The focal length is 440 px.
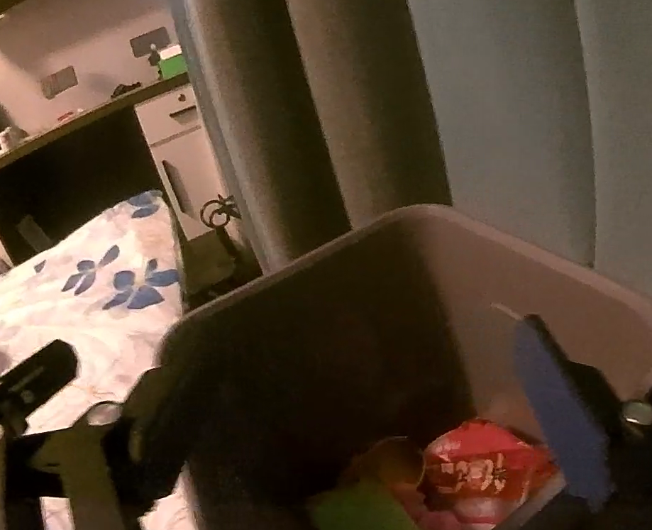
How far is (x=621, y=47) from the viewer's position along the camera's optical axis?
5.10 inches

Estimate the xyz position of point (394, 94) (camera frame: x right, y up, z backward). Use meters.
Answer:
(0.048, 0.121, -0.292)

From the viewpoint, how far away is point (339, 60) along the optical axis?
282 mm

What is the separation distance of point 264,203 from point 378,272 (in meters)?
0.111

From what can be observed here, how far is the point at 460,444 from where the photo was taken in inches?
13.31

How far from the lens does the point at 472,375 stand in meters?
0.382

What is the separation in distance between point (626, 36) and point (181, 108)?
1.394 meters

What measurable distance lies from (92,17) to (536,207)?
2.012 m

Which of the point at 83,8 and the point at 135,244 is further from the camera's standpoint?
the point at 83,8

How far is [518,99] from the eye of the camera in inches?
7.99

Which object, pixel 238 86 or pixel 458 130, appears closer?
pixel 458 130

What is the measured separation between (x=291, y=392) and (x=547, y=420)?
0.273 m

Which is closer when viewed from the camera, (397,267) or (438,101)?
(438,101)

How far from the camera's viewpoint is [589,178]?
183 millimetres

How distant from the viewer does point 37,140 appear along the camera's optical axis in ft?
3.982

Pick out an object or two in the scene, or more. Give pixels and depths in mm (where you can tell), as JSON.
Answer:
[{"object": "grey trash bin", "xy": [443, 262], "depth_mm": 334}, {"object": "red wrapper", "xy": [478, 467]}]

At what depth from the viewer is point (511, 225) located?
0.265 meters

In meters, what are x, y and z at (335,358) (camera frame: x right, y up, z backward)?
(0.007, -0.076, -0.353)
